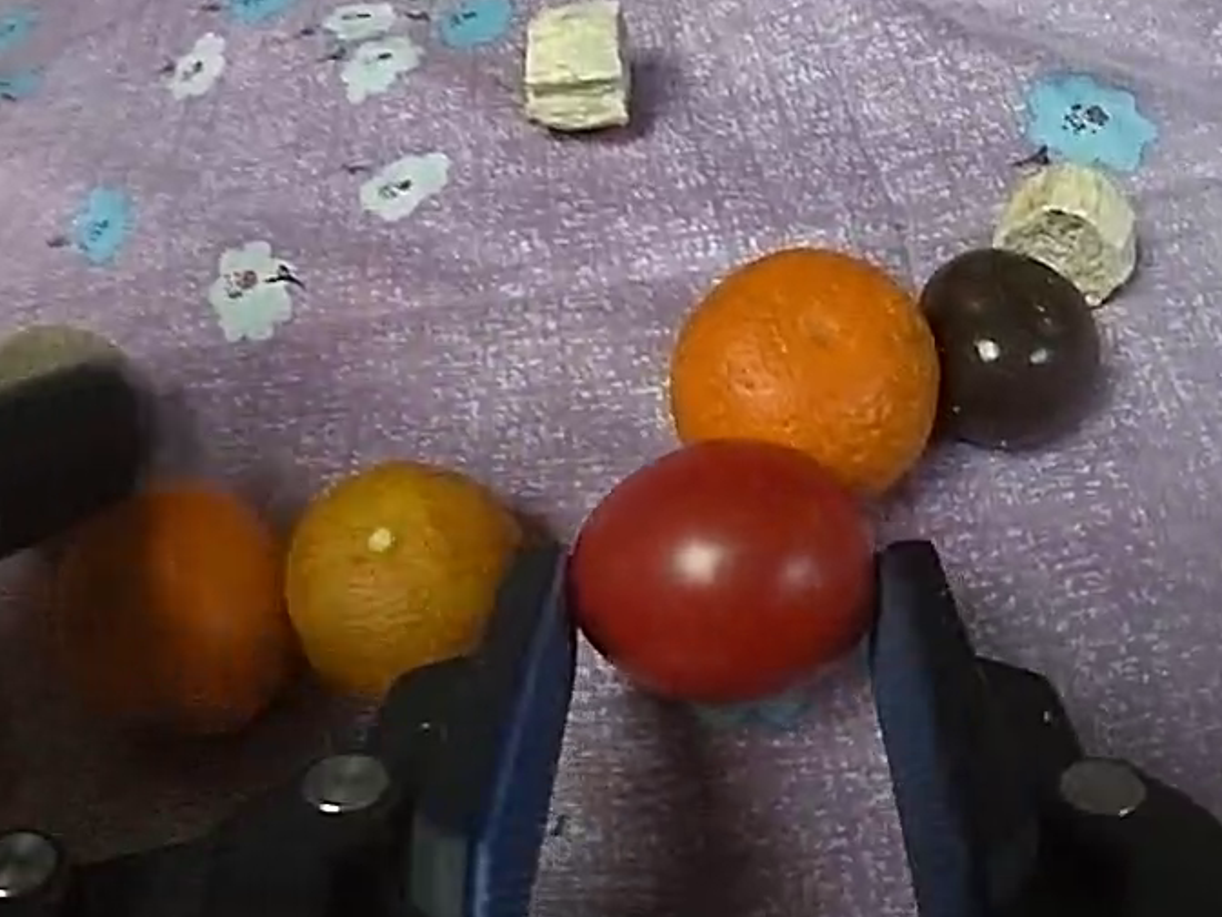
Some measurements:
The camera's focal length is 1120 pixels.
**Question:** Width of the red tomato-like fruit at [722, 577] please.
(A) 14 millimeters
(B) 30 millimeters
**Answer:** B

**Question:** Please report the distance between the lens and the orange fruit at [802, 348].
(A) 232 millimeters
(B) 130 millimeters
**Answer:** B

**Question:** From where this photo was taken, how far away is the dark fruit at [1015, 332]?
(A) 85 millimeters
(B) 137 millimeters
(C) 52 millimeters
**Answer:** B

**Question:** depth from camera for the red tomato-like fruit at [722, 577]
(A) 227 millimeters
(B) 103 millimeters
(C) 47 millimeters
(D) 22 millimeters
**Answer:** B

